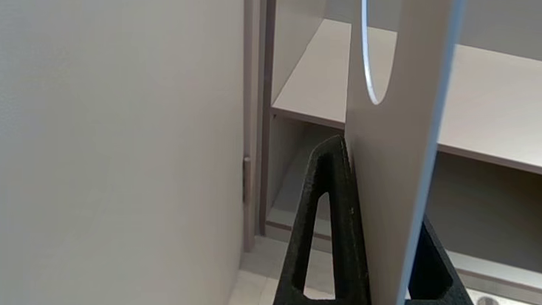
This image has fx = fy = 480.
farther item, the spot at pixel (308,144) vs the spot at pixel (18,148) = the spot at pixel (308,144)
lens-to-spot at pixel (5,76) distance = 0.328 m
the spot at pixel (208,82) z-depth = 0.701 m
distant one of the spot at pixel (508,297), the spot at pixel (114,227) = the spot at pixel (508,297)
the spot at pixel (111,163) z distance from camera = 0.471 m
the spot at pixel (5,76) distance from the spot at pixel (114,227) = 0.211 m
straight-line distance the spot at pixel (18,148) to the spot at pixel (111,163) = 0.125 m
